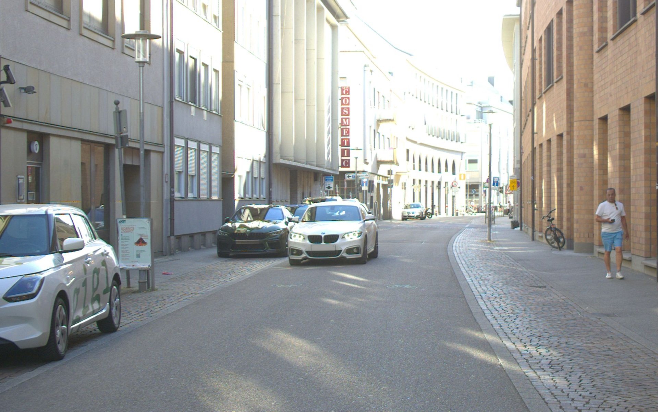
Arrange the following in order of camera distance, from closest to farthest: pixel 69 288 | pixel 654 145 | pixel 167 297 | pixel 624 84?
pixel 69 288, pixel 167 297, pixel 654 145, pixel 624 84

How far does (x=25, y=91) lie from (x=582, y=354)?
1242 cm

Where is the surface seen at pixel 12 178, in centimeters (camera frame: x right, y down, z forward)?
(-535, -40, 1997)

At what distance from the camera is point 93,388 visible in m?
9.26

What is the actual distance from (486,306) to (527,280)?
5.27m

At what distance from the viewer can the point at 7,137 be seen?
19.9 meters

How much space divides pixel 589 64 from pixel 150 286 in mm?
15826

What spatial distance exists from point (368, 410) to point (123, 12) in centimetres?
1965

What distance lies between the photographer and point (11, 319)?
34.0ft

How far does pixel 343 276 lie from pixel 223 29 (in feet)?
55.9

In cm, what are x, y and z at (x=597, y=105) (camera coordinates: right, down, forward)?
(729, -256, 3160)

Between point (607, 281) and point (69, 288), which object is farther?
point (607, 281)

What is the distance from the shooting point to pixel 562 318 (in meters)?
15.0

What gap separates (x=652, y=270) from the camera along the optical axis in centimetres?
2328

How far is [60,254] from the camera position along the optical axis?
1130 centimetres

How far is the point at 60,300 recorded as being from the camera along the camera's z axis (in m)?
10.8

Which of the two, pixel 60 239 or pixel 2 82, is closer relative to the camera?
pixel 60 239

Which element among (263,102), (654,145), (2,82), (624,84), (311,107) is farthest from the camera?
(311,107)

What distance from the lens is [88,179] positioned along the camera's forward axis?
23.9m

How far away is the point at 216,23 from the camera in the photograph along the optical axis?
3568 cm

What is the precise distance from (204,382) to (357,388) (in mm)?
1230

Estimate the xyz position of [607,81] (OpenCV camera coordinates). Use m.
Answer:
(6.98, -2.96, 29.19)

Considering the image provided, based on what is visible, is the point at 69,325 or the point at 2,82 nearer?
the point at 69,325
